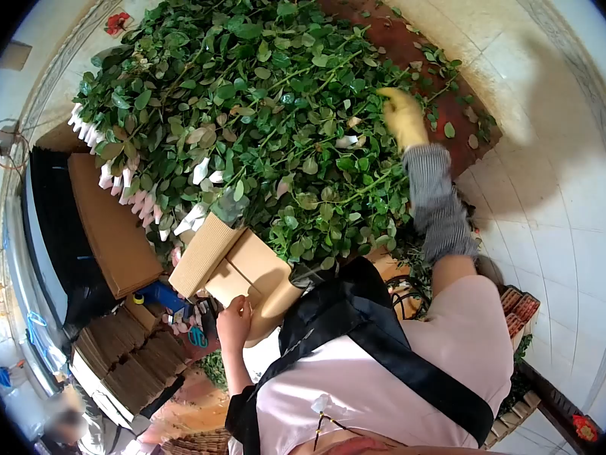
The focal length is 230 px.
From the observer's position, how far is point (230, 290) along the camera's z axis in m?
0.568

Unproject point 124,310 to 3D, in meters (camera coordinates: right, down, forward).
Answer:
(-0.659, 0.303, 0.627)

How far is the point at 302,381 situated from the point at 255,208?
45.6cm

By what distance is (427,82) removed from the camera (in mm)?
540

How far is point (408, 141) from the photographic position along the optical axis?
376 mm

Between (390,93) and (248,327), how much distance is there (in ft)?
1.912

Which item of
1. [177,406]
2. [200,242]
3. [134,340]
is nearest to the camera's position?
[200,242]

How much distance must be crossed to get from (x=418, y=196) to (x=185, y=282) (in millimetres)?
537

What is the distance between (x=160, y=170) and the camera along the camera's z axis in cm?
53.5

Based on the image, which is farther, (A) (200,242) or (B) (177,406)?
(B) (177,406)

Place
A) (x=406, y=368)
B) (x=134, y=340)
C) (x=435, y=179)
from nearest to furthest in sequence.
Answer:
(x=406, y=368) < (x=435, y=179) < (x=134, y=340)

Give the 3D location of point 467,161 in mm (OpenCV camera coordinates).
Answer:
(512, -208, 573)

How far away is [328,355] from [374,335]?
62 millimetres

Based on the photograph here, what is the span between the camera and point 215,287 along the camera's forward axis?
58.0 centimetres

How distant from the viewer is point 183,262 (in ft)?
1.582

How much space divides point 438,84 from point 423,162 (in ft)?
1.446

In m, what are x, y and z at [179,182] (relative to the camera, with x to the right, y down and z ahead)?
(-0.331, -0.119, 0.554)

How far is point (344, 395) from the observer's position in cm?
18.8

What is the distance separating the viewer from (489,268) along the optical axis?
122.5 centimetres

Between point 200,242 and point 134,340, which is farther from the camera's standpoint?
point 134,340

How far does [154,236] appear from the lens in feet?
2.185

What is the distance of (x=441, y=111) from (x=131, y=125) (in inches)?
34.03
